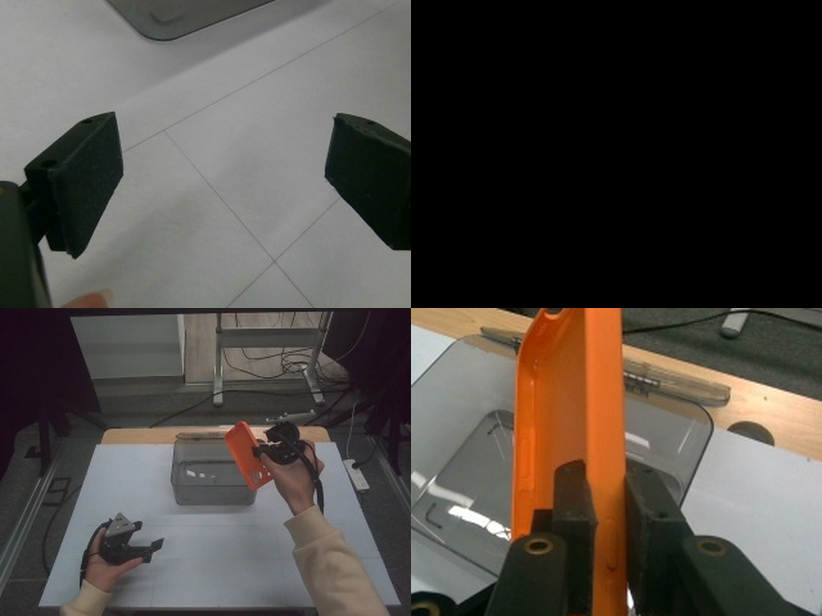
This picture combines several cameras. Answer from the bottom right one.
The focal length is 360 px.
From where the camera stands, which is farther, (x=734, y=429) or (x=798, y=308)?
(x=798, y=308)

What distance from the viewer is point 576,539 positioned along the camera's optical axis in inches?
2.92

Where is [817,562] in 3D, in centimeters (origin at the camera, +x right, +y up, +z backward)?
(16.3, -8.3, -31.1)

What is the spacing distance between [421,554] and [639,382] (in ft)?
0.786

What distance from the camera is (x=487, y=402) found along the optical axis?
39.0 cm

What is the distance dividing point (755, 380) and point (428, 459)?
4.101ft

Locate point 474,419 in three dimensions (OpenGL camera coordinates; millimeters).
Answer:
(-157, 46, -377)

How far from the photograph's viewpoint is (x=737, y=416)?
419 mm

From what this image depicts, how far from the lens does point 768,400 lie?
0.434 m

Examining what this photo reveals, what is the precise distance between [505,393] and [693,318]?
52.58 inches

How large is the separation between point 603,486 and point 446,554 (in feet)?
0.865

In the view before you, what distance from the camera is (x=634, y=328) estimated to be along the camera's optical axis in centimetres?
150.9

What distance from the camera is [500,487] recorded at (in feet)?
1.097

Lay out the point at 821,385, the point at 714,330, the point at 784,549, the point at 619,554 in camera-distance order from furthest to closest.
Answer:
the point at 714,330, the point at 821,385, the point at 784,549, the point at 619,554

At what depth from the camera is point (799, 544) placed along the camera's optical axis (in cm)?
31.8

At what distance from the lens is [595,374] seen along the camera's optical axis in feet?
0.323

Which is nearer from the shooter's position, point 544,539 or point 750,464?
point 544,539

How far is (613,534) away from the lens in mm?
90

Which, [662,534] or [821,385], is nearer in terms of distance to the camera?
[662,534]

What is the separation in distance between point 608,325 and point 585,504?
52mm

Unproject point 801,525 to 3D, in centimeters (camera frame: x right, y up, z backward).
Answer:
(15.8, -5.5, -32.8)

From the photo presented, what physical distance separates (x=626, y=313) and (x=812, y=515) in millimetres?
1414

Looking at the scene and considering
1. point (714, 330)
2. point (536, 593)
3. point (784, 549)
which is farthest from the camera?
point (714, 330)
